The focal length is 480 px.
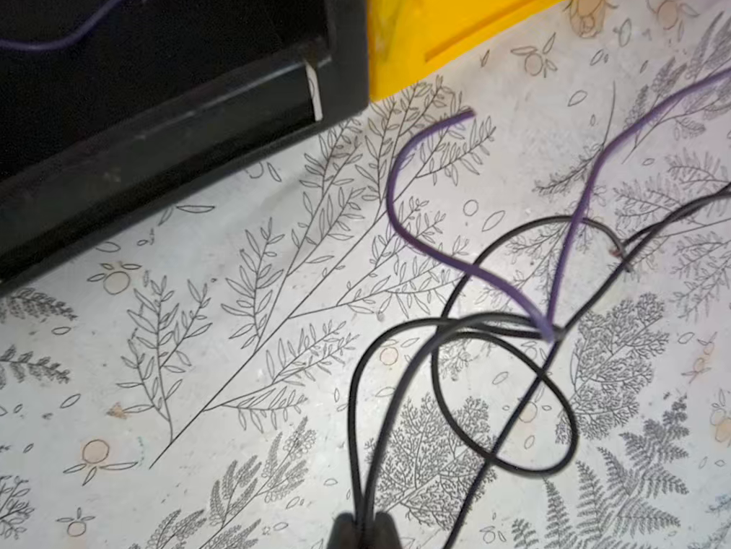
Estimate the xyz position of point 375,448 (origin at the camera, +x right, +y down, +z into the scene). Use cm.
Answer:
(0.4, 6.2, 18.9)

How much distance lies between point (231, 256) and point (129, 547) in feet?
0.338

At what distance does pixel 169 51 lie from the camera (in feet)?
0.460

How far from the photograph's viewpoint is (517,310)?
0.196 metres

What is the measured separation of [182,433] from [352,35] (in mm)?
133

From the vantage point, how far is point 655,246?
0.682 ft

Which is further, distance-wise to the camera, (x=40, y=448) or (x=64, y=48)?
(x=40, y=448)

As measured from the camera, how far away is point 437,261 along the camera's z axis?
0.595ft

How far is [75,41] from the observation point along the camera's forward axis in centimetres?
13.4

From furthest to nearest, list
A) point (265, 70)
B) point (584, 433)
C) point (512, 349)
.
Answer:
point (584, 433) → point (512, 349) → point (265, 70)

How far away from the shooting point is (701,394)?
0.772 feet

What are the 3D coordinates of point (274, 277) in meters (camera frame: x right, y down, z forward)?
(-0.031, 0.001, 0.166)

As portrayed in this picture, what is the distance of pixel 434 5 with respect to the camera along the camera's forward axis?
11.8 cm

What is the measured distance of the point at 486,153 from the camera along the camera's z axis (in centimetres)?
17.7

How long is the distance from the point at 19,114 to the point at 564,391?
0.715 feet

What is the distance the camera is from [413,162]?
0.171 meters

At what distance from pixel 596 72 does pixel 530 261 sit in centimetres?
7.2

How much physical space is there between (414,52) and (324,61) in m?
0.028

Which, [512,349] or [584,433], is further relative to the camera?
[584,433]

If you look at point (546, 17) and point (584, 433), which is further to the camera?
point (584, 433)

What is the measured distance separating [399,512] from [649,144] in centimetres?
17.4

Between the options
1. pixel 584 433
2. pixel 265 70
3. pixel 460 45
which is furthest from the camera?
pixel 584 433

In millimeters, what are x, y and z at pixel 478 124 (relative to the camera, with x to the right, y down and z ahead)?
(41, -51, 174)
